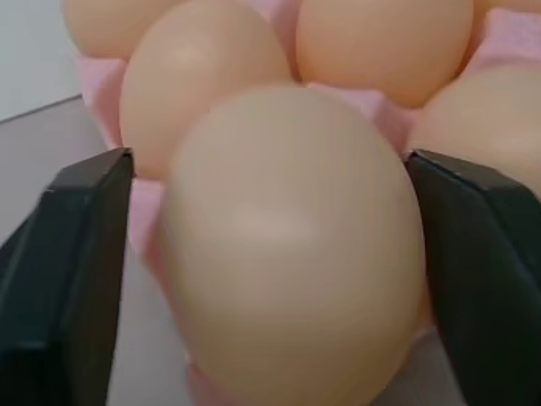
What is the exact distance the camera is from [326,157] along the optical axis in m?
0.09

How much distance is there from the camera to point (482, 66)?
13.4 centimetres

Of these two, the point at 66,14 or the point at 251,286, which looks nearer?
the point at 251,286

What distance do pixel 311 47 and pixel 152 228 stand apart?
0.06 m

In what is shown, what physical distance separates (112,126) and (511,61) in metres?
0.09

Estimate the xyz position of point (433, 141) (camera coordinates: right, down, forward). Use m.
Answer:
(0.029, -0.011, 0.111)

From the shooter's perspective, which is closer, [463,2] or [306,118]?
[306,118]

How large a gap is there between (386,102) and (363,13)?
0.070ft

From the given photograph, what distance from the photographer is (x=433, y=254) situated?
9.7cm

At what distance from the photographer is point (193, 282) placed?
0.295ft

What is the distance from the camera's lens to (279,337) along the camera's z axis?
84mm

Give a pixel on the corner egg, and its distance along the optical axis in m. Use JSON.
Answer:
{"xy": [292, 246], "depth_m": 0.084}

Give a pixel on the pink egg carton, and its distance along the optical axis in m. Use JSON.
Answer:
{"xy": [518, 35], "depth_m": 0.134}

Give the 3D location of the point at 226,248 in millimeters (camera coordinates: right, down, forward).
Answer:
(-6, 6, 86)

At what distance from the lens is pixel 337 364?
8.6cm

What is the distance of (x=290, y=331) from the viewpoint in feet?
0.28

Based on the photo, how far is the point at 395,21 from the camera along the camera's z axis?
0.13 m

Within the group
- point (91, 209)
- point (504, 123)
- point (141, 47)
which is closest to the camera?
point (91, 209)

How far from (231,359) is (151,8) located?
0.319ft
